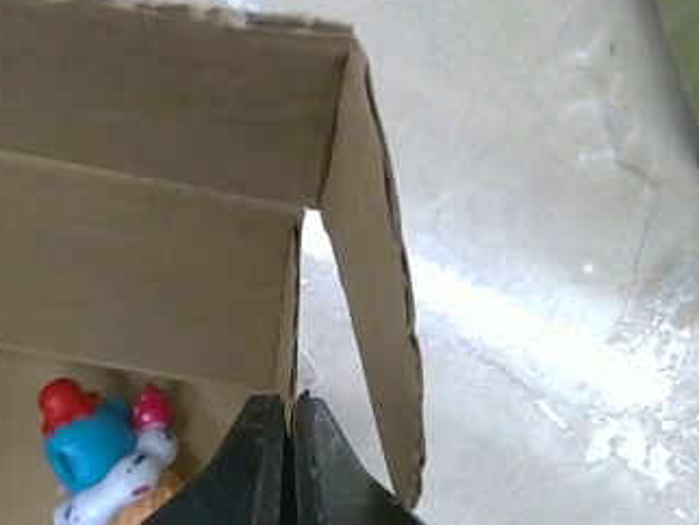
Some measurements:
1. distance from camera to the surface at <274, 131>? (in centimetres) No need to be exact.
I'd say 11cm.
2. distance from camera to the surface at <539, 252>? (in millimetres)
284mm or so.
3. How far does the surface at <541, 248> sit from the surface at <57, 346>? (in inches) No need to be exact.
approx 6in
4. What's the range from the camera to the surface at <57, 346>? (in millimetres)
About 210mm.
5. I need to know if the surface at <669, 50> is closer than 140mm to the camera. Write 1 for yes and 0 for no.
0
